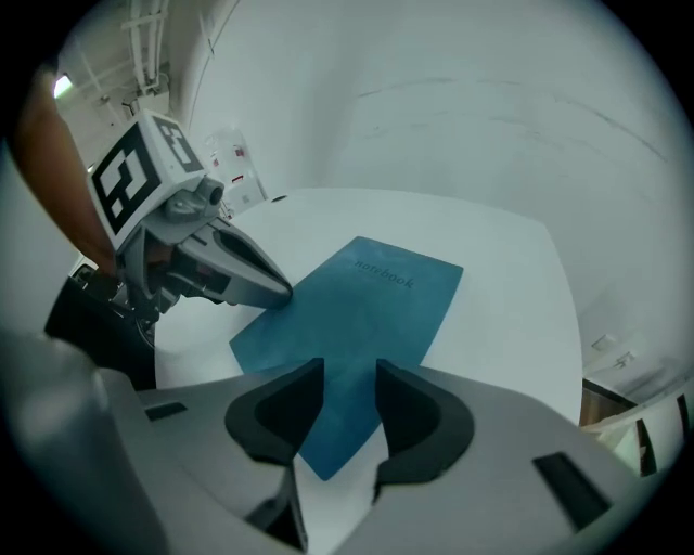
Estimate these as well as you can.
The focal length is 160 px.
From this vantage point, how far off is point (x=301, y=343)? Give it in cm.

13.7 centimetres, roughly.

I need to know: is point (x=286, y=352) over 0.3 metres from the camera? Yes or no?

No.

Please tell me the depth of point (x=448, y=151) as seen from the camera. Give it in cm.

38.5 centimetres.

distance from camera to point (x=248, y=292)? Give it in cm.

That's 12.4 centimetres.

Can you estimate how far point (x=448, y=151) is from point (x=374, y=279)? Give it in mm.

They're about 533 millimetres apart.

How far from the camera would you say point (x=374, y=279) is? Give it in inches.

About 6.6 inches from the camera.

